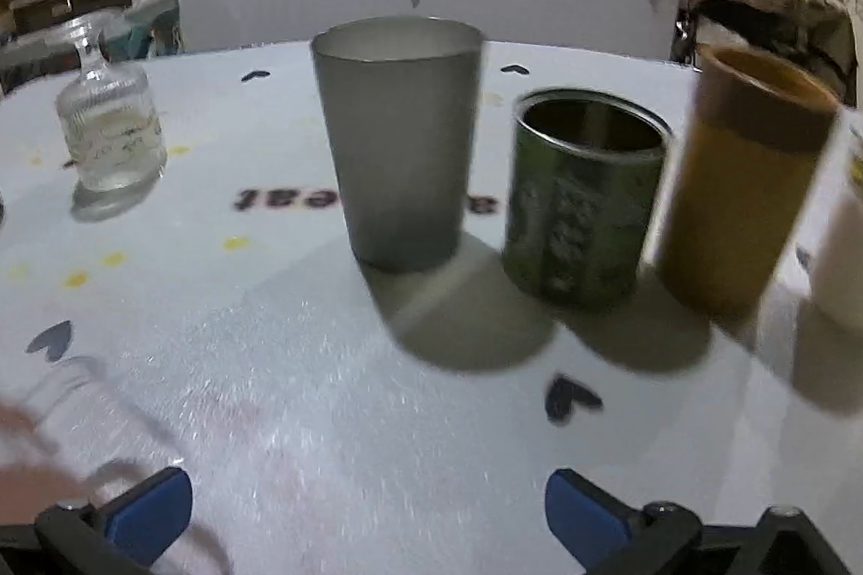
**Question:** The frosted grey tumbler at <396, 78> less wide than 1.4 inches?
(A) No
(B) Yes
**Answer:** A

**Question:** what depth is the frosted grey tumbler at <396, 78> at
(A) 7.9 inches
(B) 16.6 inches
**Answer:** A

